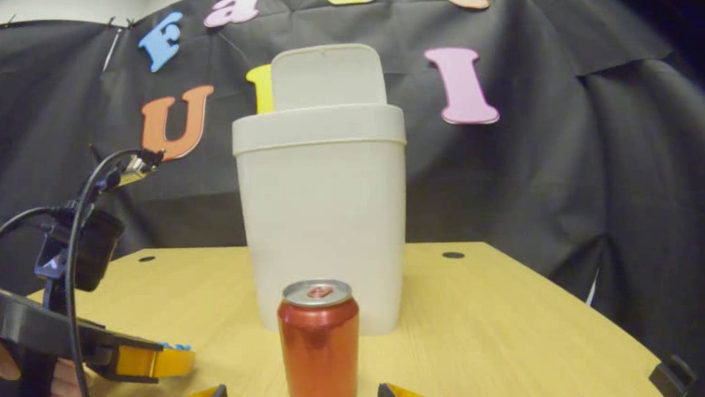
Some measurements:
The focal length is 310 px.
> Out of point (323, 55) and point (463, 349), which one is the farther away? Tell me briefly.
Given point (323, 55) and point (463, 349), the farther one from the lens is point (323, 55).
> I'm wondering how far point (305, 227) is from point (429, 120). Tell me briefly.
The actual distance between point (429, 120) and point (305, 227) is close to 61.1 cm.
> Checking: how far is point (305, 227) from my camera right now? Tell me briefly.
In camera coordinates, point (305, 227) has a depth of 33.0 cm.
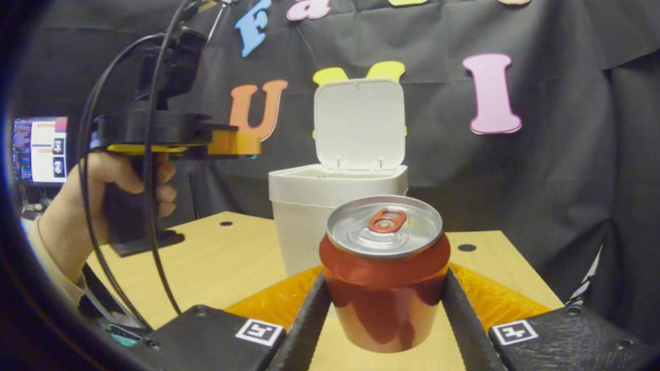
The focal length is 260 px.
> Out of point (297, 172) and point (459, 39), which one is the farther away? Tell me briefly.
Given point (297, 172) and point (459, 39), the farther one from the lens is point (459, 39).
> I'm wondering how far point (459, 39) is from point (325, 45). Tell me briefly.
The actual distance between point (325, 45) and point (459, 39) is close to 51.6 cm.
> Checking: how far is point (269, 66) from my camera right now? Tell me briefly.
In camera coordinates, point (269, 66) has a depth of 100.4 cm.
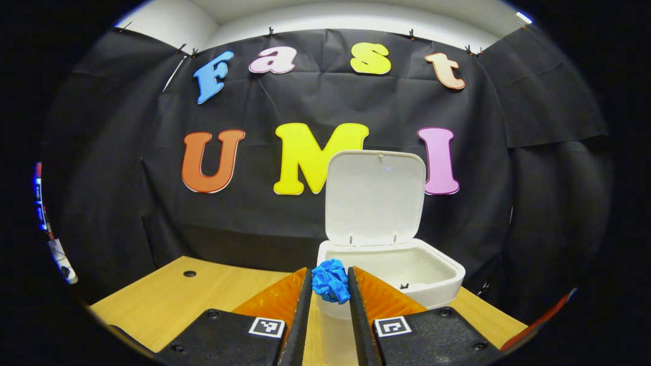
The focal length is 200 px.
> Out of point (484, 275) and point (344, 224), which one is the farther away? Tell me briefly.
Given point (484, 275) and point (344, 224), the farther one from the lens is point (484, 275).
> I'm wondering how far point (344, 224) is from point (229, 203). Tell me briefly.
The actual distance between point (229, 203) and point (344, 224) is close to 48.9 cm.
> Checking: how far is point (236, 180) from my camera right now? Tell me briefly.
In camera coordinates, point (236, 180) has a depth of 65.2 cm.
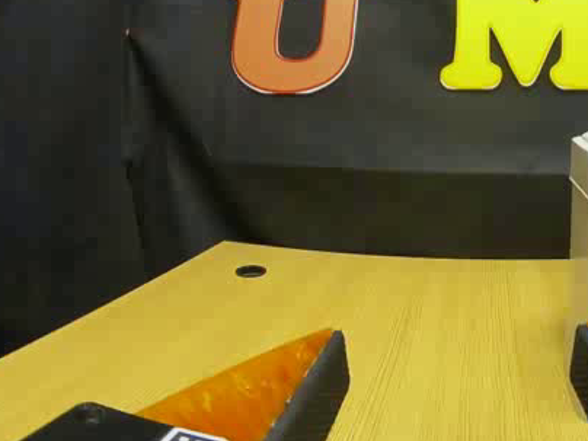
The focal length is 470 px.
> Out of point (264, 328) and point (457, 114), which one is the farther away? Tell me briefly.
Given point (264, 328) and point (457, 114), the farther one from the lens is point (457, 114).
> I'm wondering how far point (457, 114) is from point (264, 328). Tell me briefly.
The actual distance between point (264, 328) and point (457, 114) is close to 49.0 cm.
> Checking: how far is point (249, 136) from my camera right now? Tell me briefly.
In camera coordinates, point (249, 136) has a depth of 86.3 cm.
